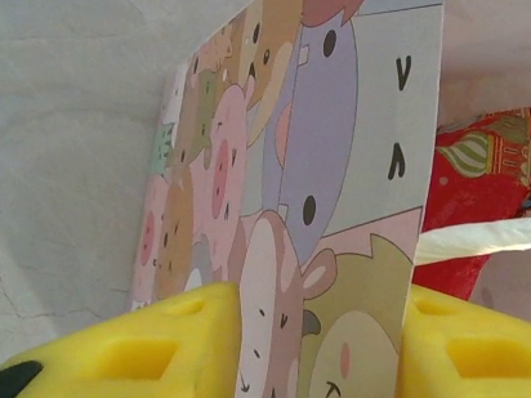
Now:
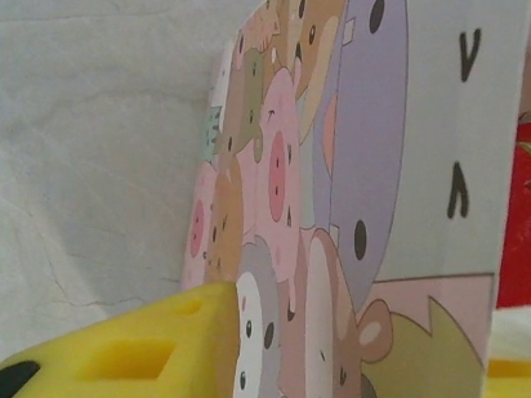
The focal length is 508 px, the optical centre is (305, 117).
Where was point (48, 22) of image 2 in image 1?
[5, 42]
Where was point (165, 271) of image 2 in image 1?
[115, 282]
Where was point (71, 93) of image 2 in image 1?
[26, 110]
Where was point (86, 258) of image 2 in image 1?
[37, 271]
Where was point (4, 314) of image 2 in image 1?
out of view
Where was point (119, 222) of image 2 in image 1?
[70, 235]
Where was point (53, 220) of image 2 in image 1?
[4, 234]
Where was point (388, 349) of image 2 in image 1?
moved
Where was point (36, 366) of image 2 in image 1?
on the gripper
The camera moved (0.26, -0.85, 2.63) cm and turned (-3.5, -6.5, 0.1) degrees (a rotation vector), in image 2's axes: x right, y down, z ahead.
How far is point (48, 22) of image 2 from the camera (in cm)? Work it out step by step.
In image 1: (5, 42)
Lens distortion: small
Corrected for the turn = (5, 42) rotated by (3.5, 6.5, -0.1) degrees = (75, 16)
Shift in x = 75 - 48 = 27 px
Pixels from centre = 75 - 305 = -230 px
Depth = (focal length * move right - pixels from centre * move ahead) / shift = (508 * 0.26 - (-230) * 2.63) / 27 = (132.08 - (-604.9)) / 27 = 736.98 / 27 = 27.3 cm
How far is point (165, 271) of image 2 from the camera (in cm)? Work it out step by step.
In image 1: (115, 282)
Lens distortion: small
Corrected for the turn = (115, 282) rotated by (3.5, 6.5, -0.1) degrees = (181, 244)
Shift in y = 244 - 271 = -27 px
Pixels from centre = 244 - 117 = 127 px
Depth = (focal length * move down - pixels from centre * move ahead) / shift = (508 * (-0.85) - 127 * 2.63) / (-27) = (-431.8 - 334.01) / (-27) = -765.81 / (-27) = 28.4 cm
